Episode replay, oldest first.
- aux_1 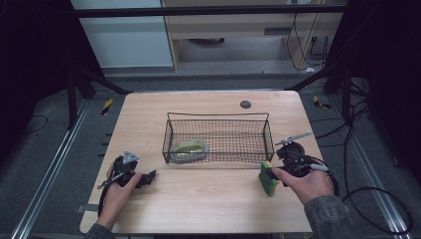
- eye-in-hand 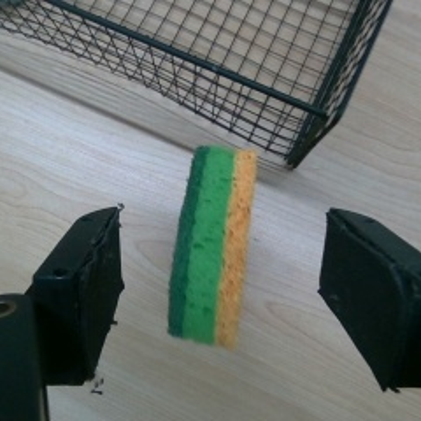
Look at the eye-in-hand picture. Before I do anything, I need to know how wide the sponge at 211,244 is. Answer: 2.6cm.
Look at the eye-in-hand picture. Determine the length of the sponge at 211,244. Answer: 7.7cm.
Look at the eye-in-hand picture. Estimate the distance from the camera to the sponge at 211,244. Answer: 14.2cm.
